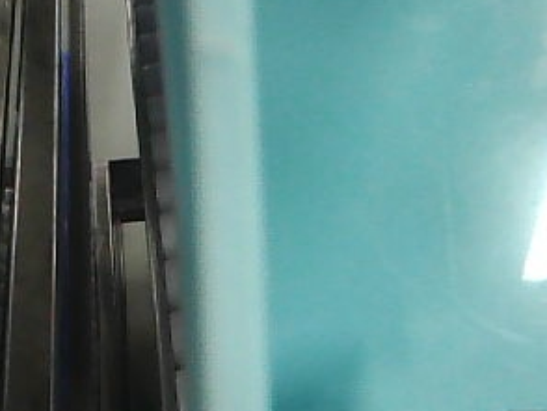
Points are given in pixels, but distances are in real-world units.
Measured point to point, pixel column 386, row 322 and pixel column 296, row 218 are 3cm apart.
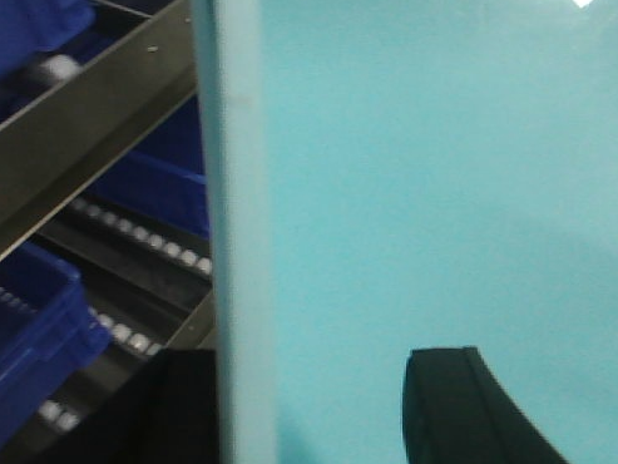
Measured point to point, the teal panel seen at column 492, row 158 and pixel column 4, row 158 are 38cm apart.
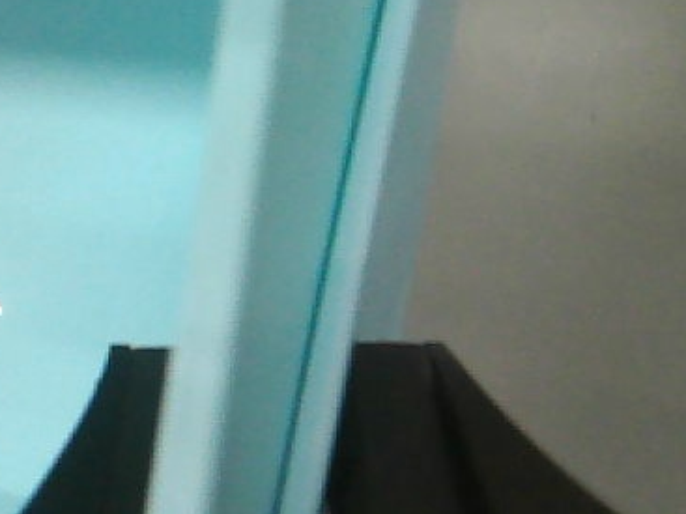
Measured point to point, pixel column 214, row 481 and pixel column 247, row 228 are 2cm apart.
